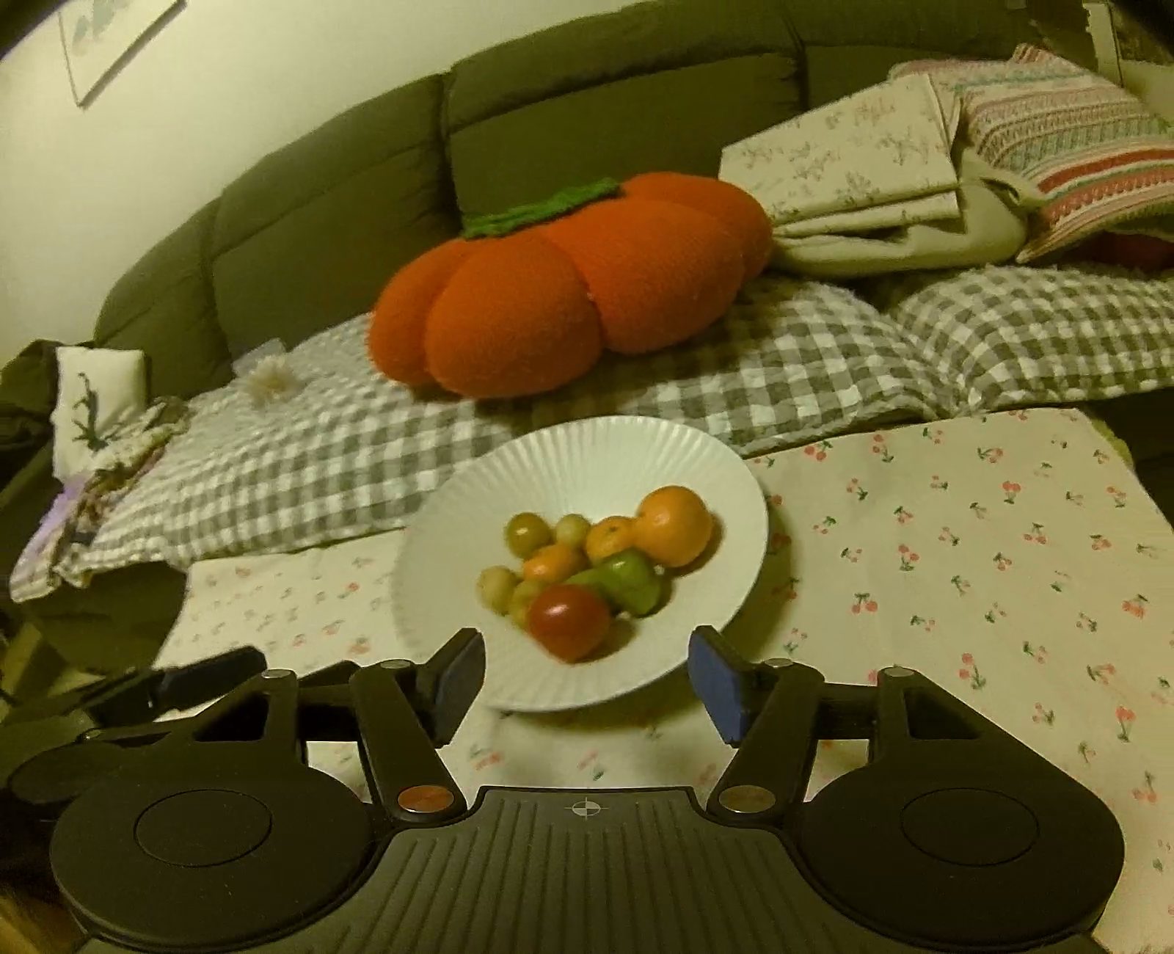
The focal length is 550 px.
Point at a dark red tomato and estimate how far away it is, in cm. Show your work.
Location: (569, 617)
Edges: (541, 592), (597, 646)
Apparent size = √((597 − 541)² + (646 − 592)²) = 78 px
Actual size ≈ 3.5 cm
Depth = focal length × actual size / apparent size = 550 × 3.5 / 78 = 24.7 cm
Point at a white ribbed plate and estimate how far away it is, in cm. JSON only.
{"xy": [596, 468], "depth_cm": 35.0}
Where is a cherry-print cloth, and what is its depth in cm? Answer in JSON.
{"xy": [996, 555], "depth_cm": 23.0}
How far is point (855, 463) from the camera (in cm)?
29.9
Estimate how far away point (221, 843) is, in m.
0.041
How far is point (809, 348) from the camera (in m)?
0.357
